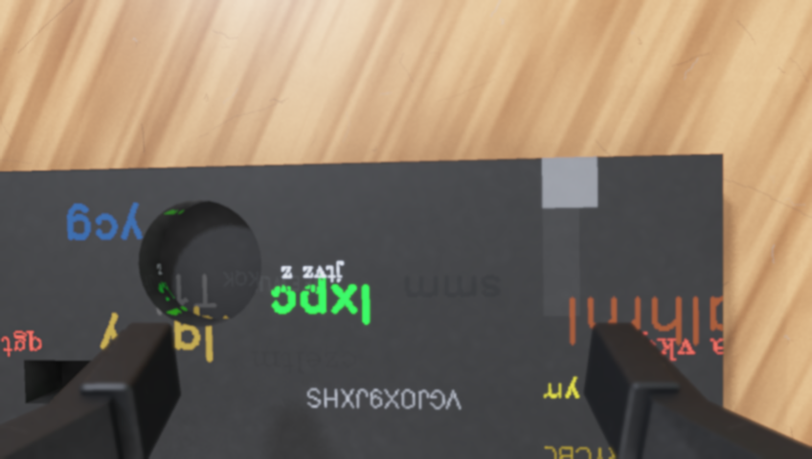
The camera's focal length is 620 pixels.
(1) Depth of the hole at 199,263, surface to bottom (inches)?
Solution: 0.4
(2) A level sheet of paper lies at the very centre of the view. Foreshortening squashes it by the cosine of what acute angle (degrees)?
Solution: 6
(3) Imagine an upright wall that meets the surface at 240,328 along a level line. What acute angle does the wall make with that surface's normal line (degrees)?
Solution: 0
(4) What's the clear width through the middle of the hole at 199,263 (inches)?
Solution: 1.1
